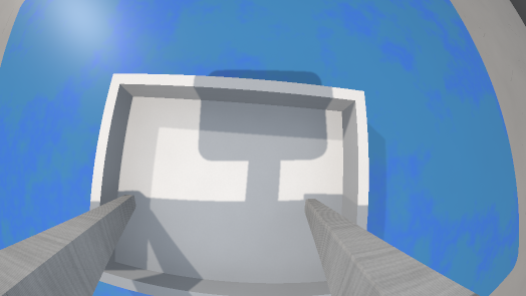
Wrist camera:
Measured sideways from the fingers, the position of the spot at pixel (401, 139) is 4 inches right.
The side of the gripper that the spot at pixel (271, 126) is on is the right.
For the fingertips to be even with the spot at pixel (271, 126), the arm must advance 1 inch.
From the hand camera's perspective, the spot at pixel (401, 139) is offset from the gripper centerline by 1 inch up.
